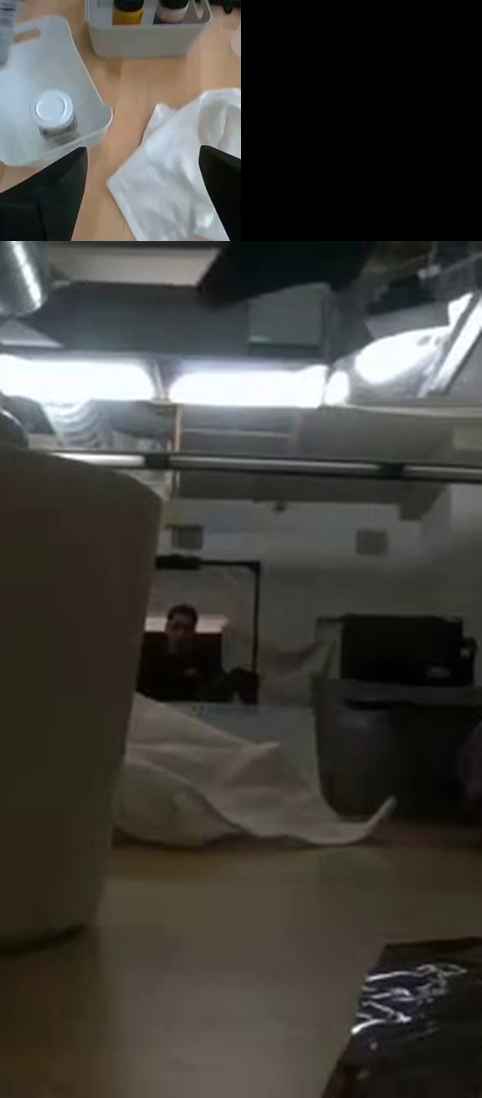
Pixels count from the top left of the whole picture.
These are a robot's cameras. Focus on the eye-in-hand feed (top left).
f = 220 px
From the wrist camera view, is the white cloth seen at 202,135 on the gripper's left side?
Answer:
no
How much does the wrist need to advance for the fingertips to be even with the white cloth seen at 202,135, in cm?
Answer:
The white cloth seen at 202,135 is 19.6 centimetres ahead.
